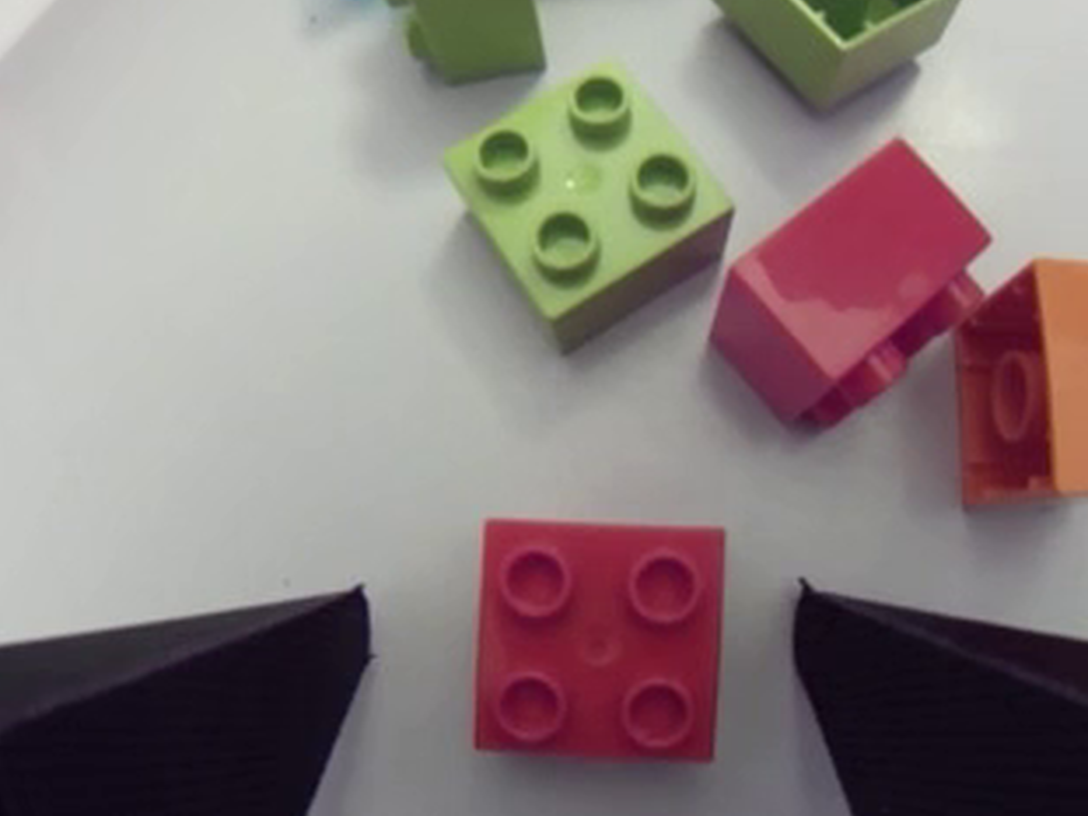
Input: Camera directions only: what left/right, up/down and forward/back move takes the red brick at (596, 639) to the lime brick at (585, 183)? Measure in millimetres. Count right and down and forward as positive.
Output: -1, -62, 11
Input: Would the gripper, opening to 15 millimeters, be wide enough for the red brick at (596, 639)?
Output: No
